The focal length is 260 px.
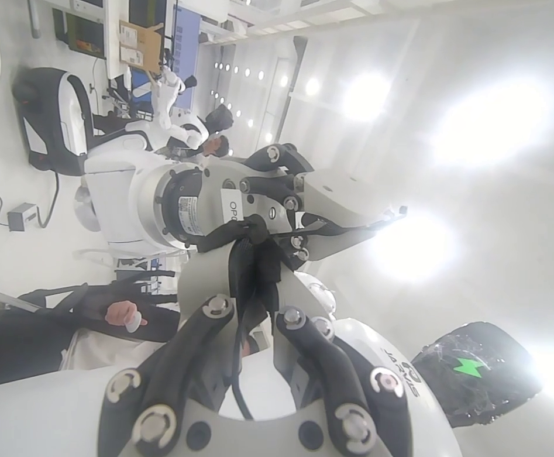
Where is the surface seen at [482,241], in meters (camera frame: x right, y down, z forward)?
(2.663, 0.202, 3.577)

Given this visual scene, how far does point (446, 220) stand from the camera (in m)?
3.901

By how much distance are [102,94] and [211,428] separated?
4.240 metres

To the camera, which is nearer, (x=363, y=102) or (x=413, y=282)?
(x=413, y=282)

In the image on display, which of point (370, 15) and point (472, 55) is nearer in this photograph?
point (472, 55)

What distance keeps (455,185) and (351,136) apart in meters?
2.052

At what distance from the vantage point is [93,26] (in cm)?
209.3

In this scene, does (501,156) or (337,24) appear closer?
(501,156)

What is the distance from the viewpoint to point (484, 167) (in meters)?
3.673

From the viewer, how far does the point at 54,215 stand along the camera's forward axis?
2.171 meters

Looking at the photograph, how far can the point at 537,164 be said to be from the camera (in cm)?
331.5

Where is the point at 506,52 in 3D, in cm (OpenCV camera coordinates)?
(288.6, -219.7, 370.1)

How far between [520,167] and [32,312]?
15.290ft

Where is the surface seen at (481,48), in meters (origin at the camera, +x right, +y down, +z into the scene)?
(2.732, -2.394, 3.923)

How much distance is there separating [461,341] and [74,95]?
2429mm

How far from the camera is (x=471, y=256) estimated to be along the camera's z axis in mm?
3640

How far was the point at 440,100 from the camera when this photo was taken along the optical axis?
4.205 meters

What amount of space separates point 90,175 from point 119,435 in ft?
0.859

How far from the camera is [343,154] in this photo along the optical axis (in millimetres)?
5274

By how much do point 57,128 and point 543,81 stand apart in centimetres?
495.2

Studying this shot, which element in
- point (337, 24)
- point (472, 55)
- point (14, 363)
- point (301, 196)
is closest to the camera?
point (301, 196)

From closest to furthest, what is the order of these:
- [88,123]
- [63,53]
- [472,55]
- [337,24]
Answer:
[88,123]
[63,53]
[472,55]
[337,24]

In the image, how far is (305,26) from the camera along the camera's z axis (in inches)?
243.77
